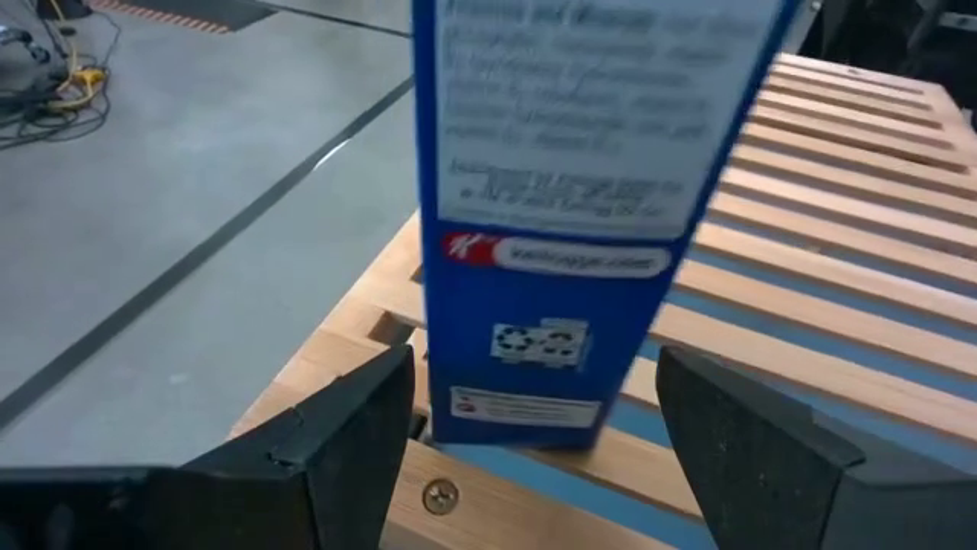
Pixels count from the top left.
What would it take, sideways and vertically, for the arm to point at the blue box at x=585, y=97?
Right 0.1 inches and up 2.2 inches.
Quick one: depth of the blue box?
Approx. 2.4 inches.
